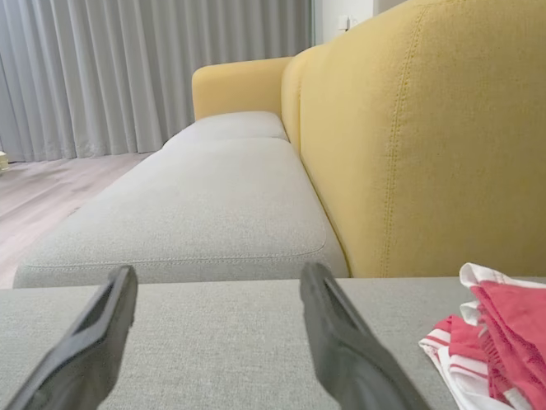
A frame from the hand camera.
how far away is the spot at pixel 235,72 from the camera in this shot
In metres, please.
It's 2.818 metres away.
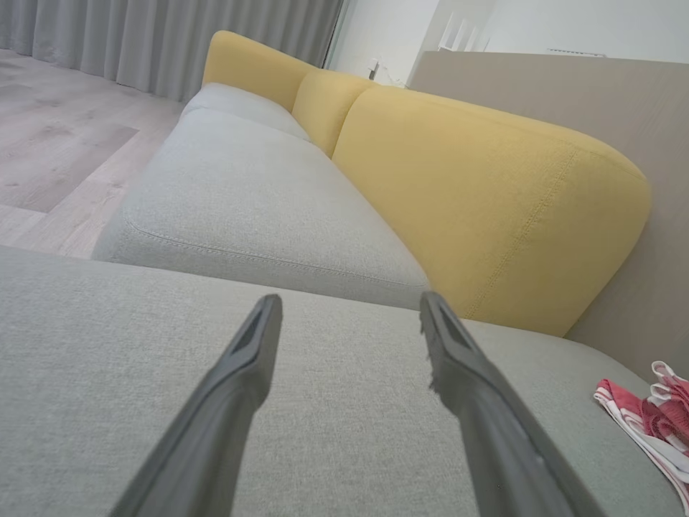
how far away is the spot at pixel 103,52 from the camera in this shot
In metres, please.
It's 2.882 metres away.
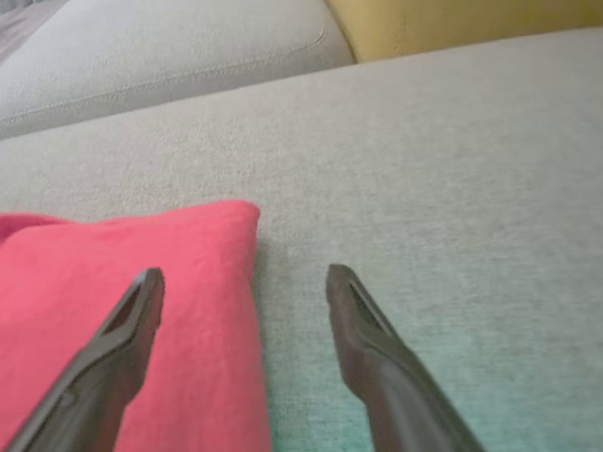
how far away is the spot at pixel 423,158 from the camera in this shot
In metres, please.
It's 0.208 metres away.
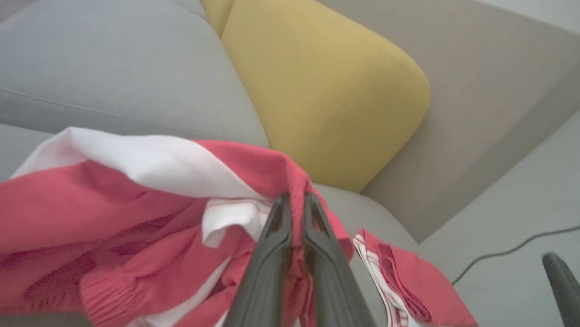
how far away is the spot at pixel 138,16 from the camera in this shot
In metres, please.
It's 0.767 metres away.
